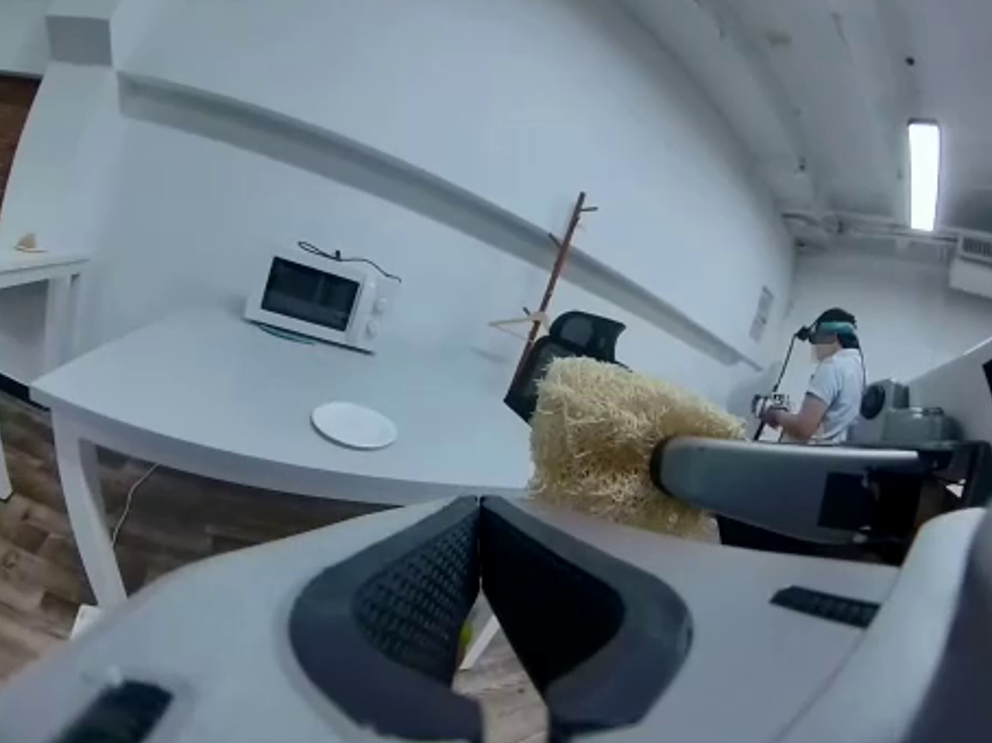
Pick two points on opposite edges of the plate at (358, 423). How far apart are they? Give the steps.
True span ≈ 15.7 cm
Edge pixels: (310, 414), (396, 439)
Apparent span = sqrt((396 - 310)^2 + (439 - 414)^2) = 90 px
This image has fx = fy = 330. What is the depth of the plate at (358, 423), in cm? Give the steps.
Distance = focal length * true span / apparent span = 330 * 15.7 / 90 = 57.6 cm
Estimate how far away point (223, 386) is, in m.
0.497
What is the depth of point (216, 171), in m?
1.080
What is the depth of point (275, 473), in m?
0.398
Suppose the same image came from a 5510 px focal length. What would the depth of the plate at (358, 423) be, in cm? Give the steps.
Distance = focal length * true span / apparent span = 5510 * 15.7 / 90 = 961.2 cm
